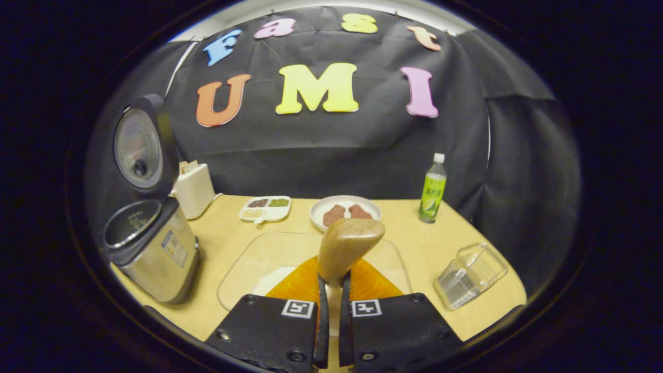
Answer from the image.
Question: How do the cream chopstick holder near <194, 186> and the wooden spoon near <348, 247> compare, which is closer to the camera? Reply in plain English.
Answer: Comparing how far the cream chopstick holder near <194, 186> and the wooden spoon near <348, 247> are from the camera, the nearer is the wooden spoon.

Question: Tell me how far into the scene point <397, 119> sits, measured from the camera. Report lengths in inches. Round it. Reply in plain English.
Answer: Point <397, 119> lies at roughly 24 inches from the camera.

Question: The cream chopstick holder near <194, 186> and the wooden spoon near <348, 247>: distance in inches? Round it. Reply in plain English.
Answer: The distance of the cream chopstick holder near <194, 186> from the wooden spoon near <348, 247> is about 22 inches.

Question: Give me the range from the camera to point <435, 209>. Report lengths in inches. Round it. Reply in plain English.
Answer: The distance between the camera and point <435, 209> comes out to 16 inches.

